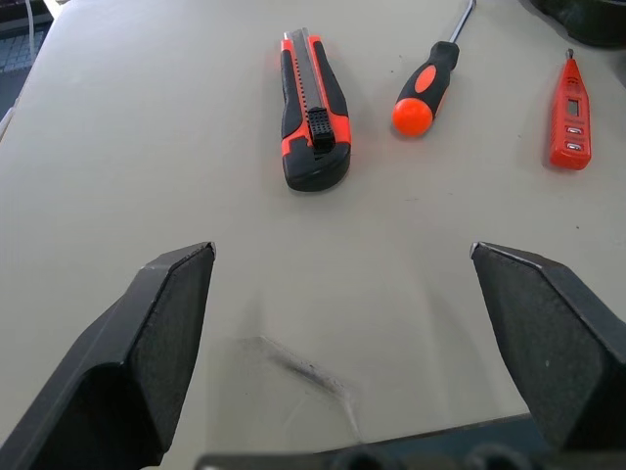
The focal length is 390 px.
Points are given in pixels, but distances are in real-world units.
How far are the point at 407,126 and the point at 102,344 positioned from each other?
176mm

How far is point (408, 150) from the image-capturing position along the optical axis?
20.2cm

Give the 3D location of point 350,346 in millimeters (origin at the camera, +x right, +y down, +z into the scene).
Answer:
(14, 42, 145)

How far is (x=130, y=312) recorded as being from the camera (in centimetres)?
6.6

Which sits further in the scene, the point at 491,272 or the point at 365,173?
the point at 365,173

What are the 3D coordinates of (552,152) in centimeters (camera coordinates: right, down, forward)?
(11.4, -3.9, 18.4)

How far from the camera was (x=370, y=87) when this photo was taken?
0.761ft

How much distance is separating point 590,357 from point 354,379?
0.089 meters

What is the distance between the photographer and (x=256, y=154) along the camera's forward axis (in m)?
0.211

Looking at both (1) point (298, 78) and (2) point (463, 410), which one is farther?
(1) point (298, 78)

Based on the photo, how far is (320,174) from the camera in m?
0.181

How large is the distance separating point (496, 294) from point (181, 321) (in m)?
0.072

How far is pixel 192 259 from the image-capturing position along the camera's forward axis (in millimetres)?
88

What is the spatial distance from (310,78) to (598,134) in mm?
154

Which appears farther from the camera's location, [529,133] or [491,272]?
[529,133]

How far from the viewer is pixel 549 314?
72 mm

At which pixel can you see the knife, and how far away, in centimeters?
[313,109], 19.5 centimeters

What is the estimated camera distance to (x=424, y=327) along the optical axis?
14.7 cm
